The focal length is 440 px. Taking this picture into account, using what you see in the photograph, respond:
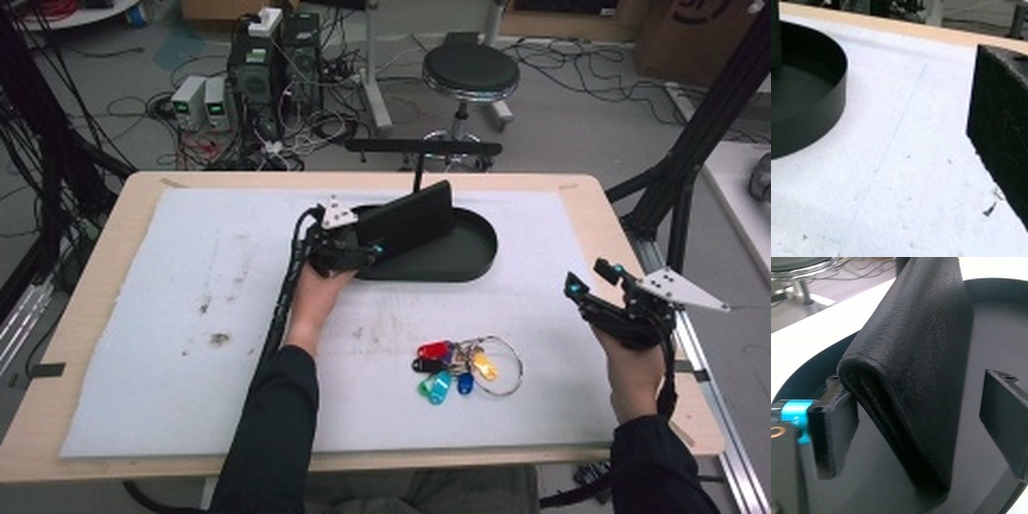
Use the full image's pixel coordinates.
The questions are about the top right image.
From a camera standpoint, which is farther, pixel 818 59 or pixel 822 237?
pixel 818 59

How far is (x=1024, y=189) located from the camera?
95 millimetres

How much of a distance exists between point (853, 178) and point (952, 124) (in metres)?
0.091

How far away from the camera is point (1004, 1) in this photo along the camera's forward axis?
1009mm

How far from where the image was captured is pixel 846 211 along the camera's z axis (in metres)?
0.247

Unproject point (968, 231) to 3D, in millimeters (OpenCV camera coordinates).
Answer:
(35, 54, 246)

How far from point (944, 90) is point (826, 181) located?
0.456 ft

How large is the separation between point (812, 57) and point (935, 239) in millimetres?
198

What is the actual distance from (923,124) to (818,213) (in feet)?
0.362

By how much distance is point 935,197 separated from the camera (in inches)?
10.40

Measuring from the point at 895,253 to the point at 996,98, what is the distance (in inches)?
5.68

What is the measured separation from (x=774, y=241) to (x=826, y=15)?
334mm

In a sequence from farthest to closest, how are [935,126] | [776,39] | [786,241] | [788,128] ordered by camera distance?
[776,39], [935,126], [788,128], [786,241]

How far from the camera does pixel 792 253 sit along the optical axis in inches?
8.67

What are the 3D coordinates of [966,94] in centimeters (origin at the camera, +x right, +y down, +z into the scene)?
(5.0, -2.7, 35.8)

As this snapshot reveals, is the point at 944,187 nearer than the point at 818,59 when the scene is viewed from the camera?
Yes

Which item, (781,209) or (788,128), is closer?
(781,209)

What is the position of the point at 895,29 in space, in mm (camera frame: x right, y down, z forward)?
(-6, -108, 479)

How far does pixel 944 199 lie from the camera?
0.866 feet

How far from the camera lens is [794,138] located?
27.4cm

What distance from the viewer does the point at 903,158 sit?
0.288 m

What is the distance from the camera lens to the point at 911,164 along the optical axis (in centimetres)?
28.4

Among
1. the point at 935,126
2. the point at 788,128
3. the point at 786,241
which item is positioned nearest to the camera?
the point at 786,241
